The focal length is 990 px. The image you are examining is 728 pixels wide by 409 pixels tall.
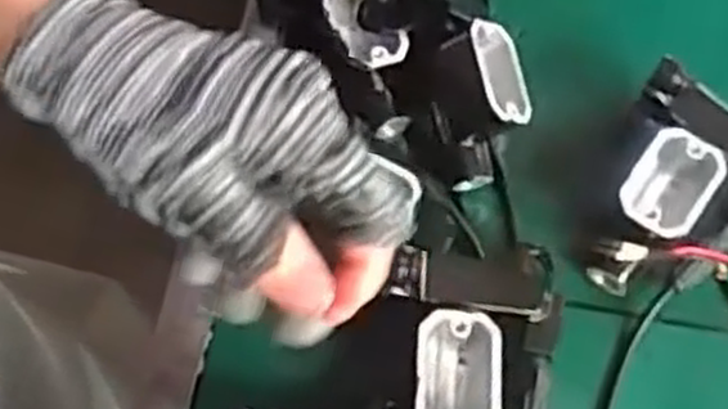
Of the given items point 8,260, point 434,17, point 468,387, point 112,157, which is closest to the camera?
point 112,157

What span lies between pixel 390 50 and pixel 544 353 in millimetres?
123

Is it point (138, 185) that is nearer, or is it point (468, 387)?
point (138, 185)

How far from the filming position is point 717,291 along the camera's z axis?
1.192ft

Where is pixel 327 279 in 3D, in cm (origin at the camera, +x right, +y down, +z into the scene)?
(-1.0, 2.0, 26.1)

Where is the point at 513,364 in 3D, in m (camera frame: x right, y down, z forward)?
(0.049, 0.053, 0.331)

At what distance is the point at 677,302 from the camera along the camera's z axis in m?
0.361

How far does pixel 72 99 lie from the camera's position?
0.257 meters

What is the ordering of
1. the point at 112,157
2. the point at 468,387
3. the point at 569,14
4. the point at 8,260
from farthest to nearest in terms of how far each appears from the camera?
the point at 8,260 > the point at 569,14 > the point at 468,387 > the point at 112,157

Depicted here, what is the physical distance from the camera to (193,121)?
0.254 m

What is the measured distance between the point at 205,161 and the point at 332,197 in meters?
0.036

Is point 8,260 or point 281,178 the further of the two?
point 8,260

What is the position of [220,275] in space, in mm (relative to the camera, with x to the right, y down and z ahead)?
(-44, 22, 299)

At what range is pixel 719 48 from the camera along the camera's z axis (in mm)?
404

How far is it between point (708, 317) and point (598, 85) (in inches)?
4.13

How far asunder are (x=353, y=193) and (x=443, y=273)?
0.084 metres

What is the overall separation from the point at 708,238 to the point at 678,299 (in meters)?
0.024

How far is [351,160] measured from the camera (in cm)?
26.1

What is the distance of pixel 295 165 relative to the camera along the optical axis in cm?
26.1

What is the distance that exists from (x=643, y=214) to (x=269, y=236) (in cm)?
14.7

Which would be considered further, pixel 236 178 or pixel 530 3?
pixel 530 3

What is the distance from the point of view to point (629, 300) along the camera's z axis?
0.362m

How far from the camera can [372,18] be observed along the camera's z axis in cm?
37.1
